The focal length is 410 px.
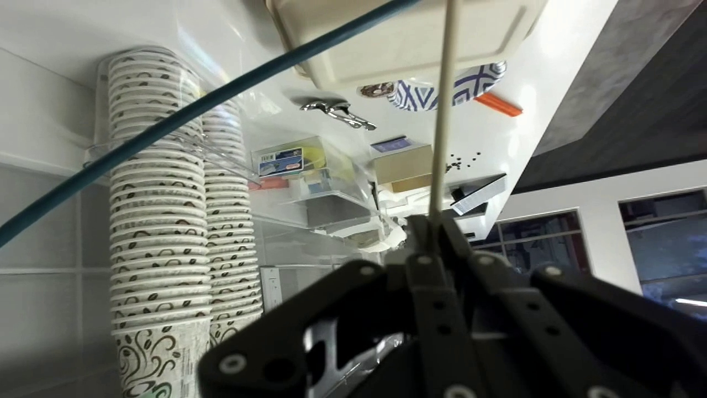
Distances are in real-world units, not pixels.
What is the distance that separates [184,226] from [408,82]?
12.36 inches

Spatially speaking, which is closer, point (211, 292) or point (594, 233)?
point (211, 292)

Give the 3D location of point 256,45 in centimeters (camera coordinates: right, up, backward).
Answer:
(-10.5, 16.4, -42.7)

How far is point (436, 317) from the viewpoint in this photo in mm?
93

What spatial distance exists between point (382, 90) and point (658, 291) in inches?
234.33

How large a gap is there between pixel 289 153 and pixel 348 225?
0.341m

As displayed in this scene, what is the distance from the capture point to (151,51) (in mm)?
398

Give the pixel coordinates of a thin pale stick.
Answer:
(443,110)

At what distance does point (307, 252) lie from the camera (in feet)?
3.314

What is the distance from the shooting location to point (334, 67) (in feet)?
1.148

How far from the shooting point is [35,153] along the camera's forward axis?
0.384m

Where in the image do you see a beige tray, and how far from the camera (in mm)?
[354, 55], 337 mm

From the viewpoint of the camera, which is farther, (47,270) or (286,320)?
(47,270)

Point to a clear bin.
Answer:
[326, 194]

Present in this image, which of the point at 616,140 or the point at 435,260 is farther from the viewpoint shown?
the point at 616,140

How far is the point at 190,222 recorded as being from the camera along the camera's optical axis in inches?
15.35

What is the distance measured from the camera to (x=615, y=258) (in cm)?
510.9

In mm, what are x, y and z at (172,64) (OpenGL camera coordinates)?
(-187, 138, -410)

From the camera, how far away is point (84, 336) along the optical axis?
1.348 ft

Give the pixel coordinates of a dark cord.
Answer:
[220, 97]

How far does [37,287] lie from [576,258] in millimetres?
5981
